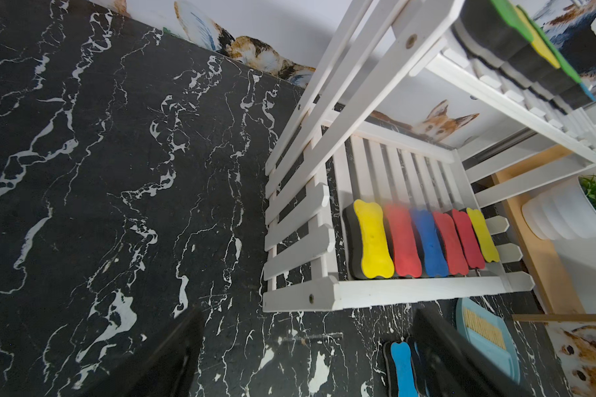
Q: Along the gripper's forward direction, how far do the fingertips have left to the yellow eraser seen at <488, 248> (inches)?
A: 6.4 in from the fingertips.
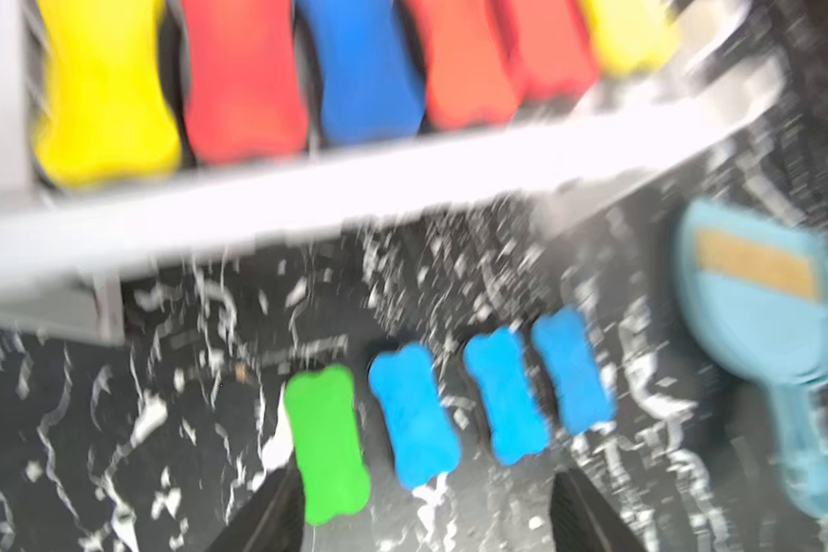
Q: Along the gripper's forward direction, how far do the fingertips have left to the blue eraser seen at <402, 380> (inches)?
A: 5.4 in from the fingertips.
